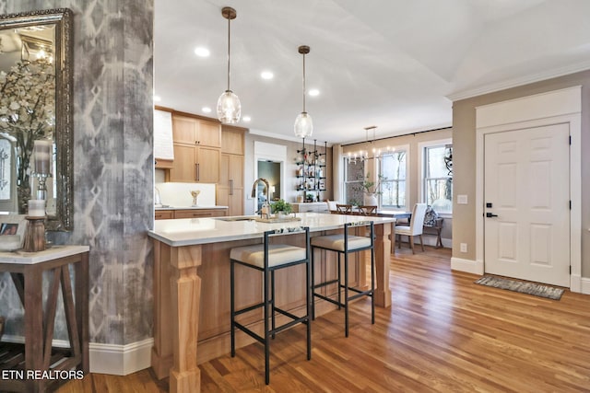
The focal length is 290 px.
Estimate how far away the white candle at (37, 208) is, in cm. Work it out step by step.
Edge pixels: (36, 199), (36, 217)
Real size ≈ 9.9 cm
Apparent size = 217 - 199 = 18 px
Distance = focal length · real size / apparent size = 290 · 9.9 / 18 = 159.5 cm
